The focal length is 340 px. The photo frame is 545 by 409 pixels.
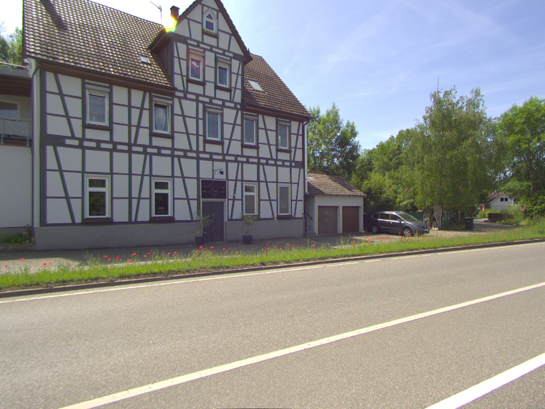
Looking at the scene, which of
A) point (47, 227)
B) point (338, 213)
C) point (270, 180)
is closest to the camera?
point (47, 227)

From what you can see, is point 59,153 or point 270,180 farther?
point 270,180

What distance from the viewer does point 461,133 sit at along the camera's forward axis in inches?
1224

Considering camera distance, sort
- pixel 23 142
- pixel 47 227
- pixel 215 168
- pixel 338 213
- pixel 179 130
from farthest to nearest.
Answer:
1. pixel 338 213
2. pixel 215 168
3. pixel 179 130
4. pixel 23 142
5. pixel 47 227

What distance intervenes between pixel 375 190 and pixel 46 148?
2393 centimetres

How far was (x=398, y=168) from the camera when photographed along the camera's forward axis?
58.1 metres

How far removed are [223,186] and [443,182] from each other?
74.0 feet

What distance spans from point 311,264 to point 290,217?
1496cm

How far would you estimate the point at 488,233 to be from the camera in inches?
627

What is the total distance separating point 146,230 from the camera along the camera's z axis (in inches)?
674

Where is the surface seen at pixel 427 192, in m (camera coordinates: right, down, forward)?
(14.91, -1.10, 32.98)

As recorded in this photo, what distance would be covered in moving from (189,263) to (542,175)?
2073 inches

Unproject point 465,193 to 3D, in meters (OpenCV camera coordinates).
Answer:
(17.18, -0.99, 30.61)

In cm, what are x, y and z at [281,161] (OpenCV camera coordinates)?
(61, -286, 2307)

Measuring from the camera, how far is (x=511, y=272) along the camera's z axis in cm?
795

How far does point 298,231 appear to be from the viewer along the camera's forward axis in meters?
23.9

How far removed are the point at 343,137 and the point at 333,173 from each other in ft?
20.9

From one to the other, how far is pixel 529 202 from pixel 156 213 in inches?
1561

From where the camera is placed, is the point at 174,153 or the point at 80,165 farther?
the point at 174,153

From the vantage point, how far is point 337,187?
27.1 m

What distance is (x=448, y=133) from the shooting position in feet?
102

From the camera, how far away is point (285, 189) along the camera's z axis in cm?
2335

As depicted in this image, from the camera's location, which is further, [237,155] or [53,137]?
[237,155]
